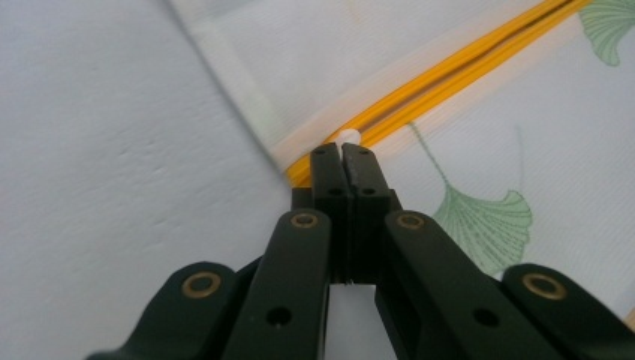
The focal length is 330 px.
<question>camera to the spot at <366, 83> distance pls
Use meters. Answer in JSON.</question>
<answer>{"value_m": 0.132}</answer>
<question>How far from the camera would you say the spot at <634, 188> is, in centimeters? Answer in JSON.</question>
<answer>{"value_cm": 14.3}</answer>
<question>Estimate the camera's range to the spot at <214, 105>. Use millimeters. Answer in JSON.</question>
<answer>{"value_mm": 120}</answer>
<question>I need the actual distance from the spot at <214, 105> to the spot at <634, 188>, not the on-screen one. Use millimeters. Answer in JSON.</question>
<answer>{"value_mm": 182}</answer>
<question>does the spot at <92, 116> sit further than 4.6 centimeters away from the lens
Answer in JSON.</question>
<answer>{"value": true}</answer>
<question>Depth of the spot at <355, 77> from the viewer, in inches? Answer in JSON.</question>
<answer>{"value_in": 5.2}</answer>
